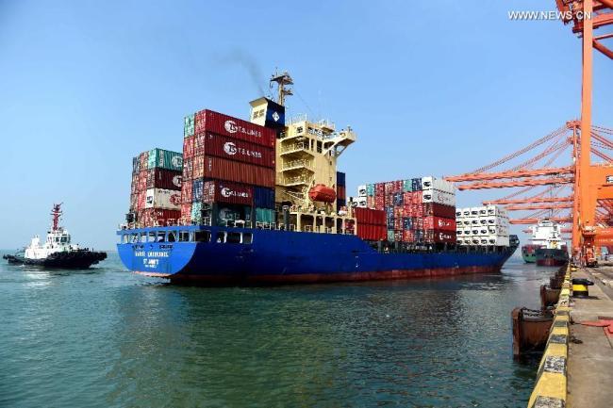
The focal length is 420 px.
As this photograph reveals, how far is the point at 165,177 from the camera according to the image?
1505 inches

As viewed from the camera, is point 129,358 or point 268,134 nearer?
point 129,358

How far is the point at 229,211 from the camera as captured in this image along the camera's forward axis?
33.3 metres

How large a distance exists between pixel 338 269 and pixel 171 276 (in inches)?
600

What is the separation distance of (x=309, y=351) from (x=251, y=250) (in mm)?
19544

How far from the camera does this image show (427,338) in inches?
599

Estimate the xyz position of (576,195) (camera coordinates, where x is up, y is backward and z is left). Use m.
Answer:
(1.06, -52.44, -33.86)

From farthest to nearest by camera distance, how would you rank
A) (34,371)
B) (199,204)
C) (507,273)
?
(507,273)
(199,204)
(34,371)

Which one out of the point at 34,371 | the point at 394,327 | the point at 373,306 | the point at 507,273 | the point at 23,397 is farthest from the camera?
the point at 507,273

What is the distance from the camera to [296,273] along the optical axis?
35656 mm

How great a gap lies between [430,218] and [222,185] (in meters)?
31.8

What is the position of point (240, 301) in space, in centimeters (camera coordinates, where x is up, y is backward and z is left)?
(-571, -2438, 387)

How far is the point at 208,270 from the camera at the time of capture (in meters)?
31.0

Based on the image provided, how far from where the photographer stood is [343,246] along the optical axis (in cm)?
3997

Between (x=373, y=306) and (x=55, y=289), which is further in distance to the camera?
(x=55, y=289)

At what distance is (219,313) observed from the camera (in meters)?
20.5

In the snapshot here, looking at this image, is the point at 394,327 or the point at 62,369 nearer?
the point at 62,369

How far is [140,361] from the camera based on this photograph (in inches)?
480

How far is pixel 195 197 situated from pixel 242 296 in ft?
31.4

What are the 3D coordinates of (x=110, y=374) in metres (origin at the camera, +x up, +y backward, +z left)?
(-4.48, -10.98, 5.14)

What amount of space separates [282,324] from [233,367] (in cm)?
642

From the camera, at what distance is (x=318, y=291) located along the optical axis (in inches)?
1210

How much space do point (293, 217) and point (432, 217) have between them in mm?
23535
